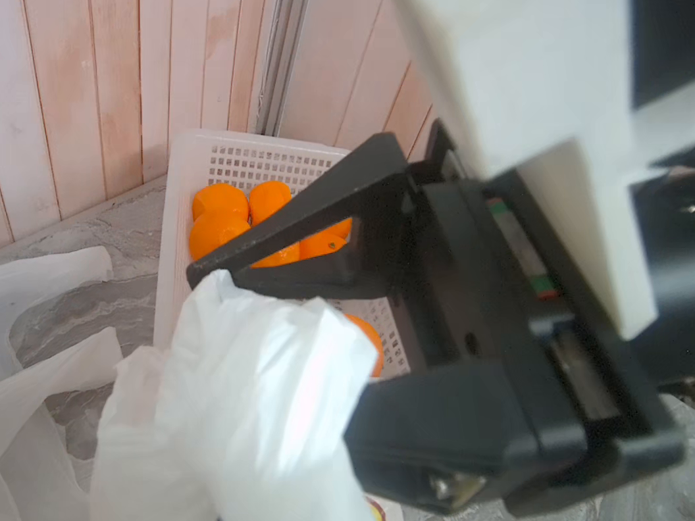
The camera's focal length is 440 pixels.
1. Looking at this photo, what's the depth of point (x=638, y=273)? (in metres) Reply in plain English.
Roughly 0.094m from the viewpoint.
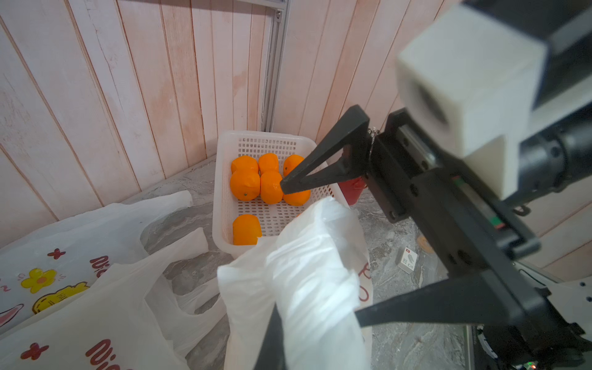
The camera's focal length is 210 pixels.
2. Looking at this photo, what's the depth of point (x=241, y=162)? (in metres) Reply in plain English.
Roughly 0.524m from the viewpoint.
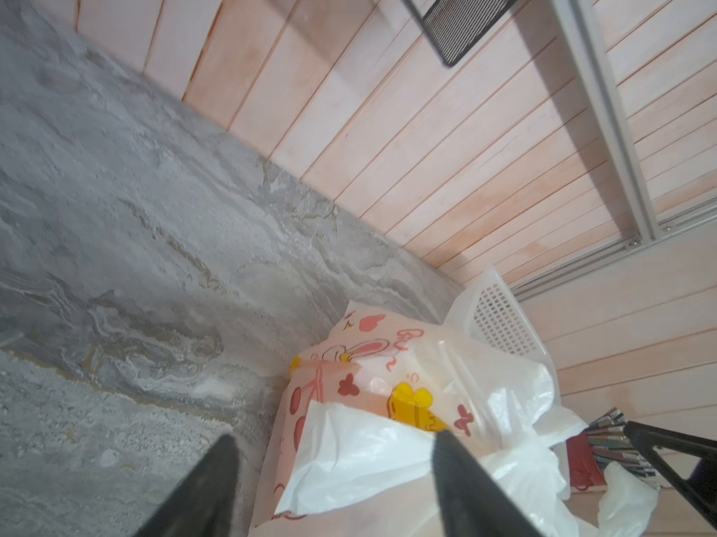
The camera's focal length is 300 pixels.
3. Looking at this photo, what's the depth of point (x=231, y=52)? (in metres) Reply in plain English.
Roughly 0.353m from the viewpoint.
